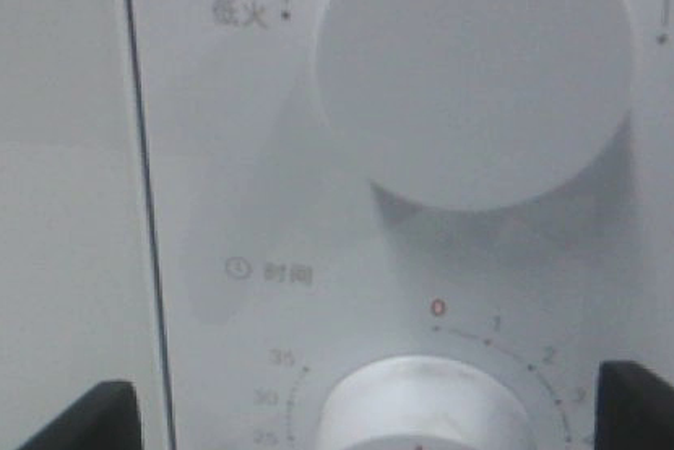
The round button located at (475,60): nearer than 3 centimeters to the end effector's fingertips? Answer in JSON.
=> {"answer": false}
